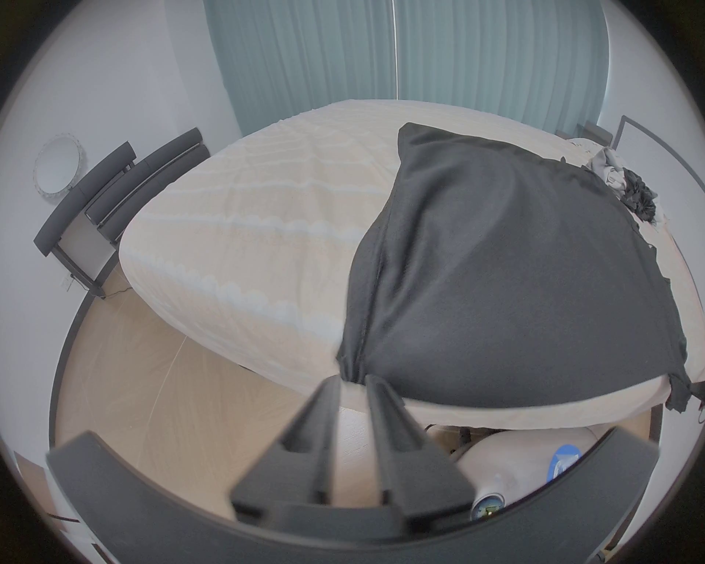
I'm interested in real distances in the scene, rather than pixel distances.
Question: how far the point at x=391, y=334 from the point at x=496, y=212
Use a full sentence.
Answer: The actual distance between the point at x=391, y=334 and the point at x=496, y=212 is close to 13.9 centimeters.

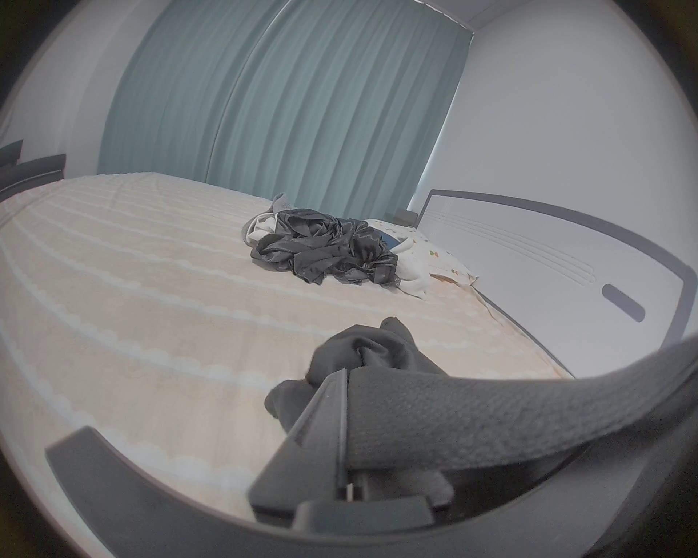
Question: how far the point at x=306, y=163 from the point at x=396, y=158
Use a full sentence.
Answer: The actual distance between the point at x=306, y=163 and the point at x=396, y=158 is close to 73.2 centimeters.

